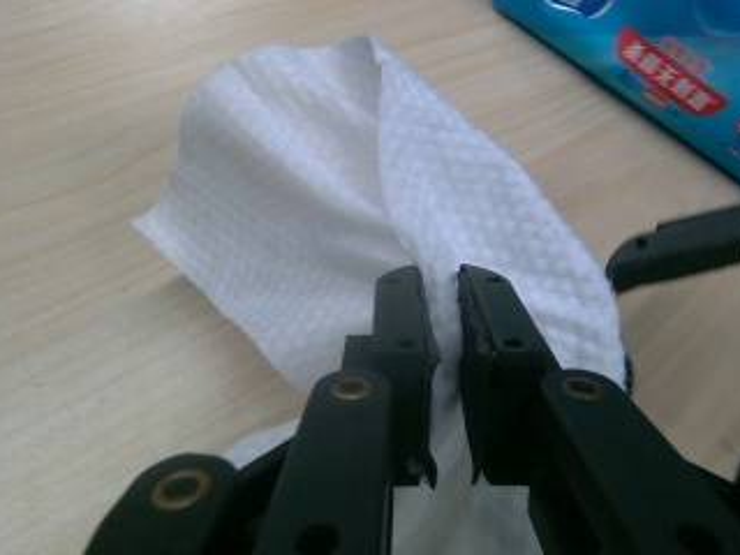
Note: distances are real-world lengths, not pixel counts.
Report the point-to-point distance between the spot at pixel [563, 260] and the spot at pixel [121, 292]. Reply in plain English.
Measured point to point, the spot at pixel [563, 260] and the spot at pixel [121, 292] are 13.5 centimeters apart.
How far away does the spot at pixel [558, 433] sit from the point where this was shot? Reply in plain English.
In camera coordinates, the spot at pixel [558, 433] has a depth of 6.0 centimeters.
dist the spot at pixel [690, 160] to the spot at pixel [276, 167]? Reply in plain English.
From the spot at pixel [690, 160] to the spot at pixel [276, 167] it is 24.5 centimeters.
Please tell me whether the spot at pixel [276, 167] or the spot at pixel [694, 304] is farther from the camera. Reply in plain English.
When the spot at pixel [276, 167] and the spot at pixel [694, 304] are compared by camera distance, the farther is the spot at pixel [694, 304].
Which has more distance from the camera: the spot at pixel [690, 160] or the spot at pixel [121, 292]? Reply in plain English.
Between the spot at pixel [121, 292] and the spot at pixel [690, 160], the object deeper in the scene is the spot at pixel [690, 160].
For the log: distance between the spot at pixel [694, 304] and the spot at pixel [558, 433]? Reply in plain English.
The direct distance between the spot at pixel [694, 304] and the spot at pixel [558, 433] works out to 20.0 centimeters.
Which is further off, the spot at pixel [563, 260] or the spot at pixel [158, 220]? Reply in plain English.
Between the spot at pixel [563, 260] and the spot at pixel [158, 220], the more distant from the lens is the spot at pixel [158, 220].
